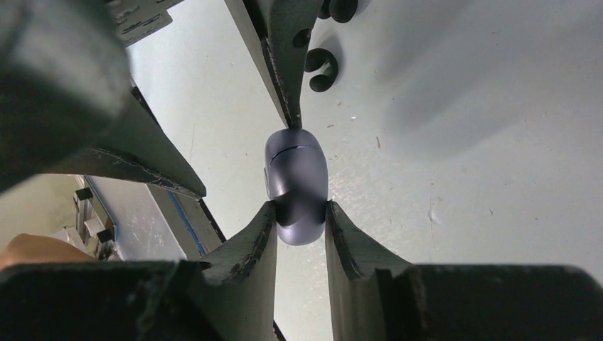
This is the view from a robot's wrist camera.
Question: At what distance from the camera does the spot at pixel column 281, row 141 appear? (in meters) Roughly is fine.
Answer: Roughly 0.14 meters.

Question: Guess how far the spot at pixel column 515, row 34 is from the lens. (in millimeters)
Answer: Roughly 131 millimeters.

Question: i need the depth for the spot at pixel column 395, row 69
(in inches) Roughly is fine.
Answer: Roughly 7 inches.

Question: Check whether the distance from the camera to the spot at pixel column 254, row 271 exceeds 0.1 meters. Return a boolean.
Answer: False

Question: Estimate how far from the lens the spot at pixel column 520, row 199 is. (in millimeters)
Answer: Roughly 149 millimeters.

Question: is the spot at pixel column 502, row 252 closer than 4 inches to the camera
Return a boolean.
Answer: False

